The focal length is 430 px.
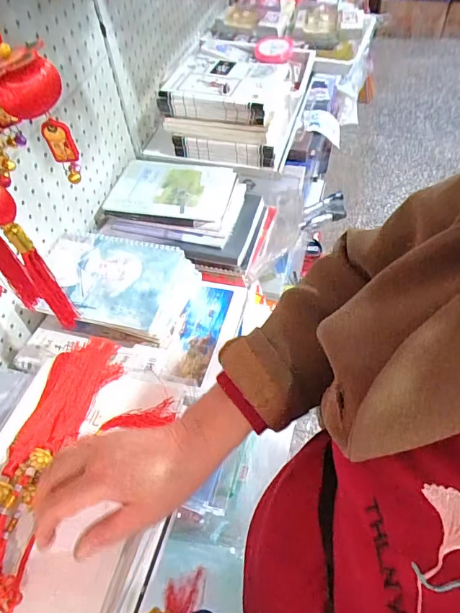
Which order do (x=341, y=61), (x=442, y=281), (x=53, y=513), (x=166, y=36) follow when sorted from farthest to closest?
(x=341, y=61)
(x=166, y=36)
(x=53, y=513)
(x=442, y=281)

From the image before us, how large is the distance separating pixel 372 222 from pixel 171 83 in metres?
1.32

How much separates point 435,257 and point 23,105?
1.111 feet

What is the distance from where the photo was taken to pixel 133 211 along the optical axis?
729mm

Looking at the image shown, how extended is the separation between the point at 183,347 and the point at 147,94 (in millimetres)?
544

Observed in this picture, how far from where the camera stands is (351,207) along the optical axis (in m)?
1.92

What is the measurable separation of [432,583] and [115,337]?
51.8 centimetres

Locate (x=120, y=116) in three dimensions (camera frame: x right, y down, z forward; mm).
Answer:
(-199, -346, 776)

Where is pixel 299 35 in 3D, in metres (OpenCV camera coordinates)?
(0.164, -0.640, 1.008)

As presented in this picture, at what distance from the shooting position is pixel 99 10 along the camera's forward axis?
0.66m

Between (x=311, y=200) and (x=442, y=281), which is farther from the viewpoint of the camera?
(x=311, y=200)

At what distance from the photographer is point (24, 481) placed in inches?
16.44

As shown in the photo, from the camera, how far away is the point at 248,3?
1.08m

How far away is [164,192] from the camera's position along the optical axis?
74.7cm

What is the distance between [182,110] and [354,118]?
5.319 ft

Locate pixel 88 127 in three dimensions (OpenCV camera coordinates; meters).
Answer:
(-0.227, -0.287, 0.684)

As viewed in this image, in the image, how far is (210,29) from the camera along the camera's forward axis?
39.39 inches

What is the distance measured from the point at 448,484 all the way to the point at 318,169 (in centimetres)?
123.0

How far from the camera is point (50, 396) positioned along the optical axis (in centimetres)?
49.1

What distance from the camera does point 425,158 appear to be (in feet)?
7.25

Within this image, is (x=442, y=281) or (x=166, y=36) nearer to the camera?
(x=442, y=281)

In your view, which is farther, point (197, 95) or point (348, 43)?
point (348, 43)

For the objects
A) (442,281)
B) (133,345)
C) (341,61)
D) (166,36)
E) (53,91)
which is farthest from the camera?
(341,61)
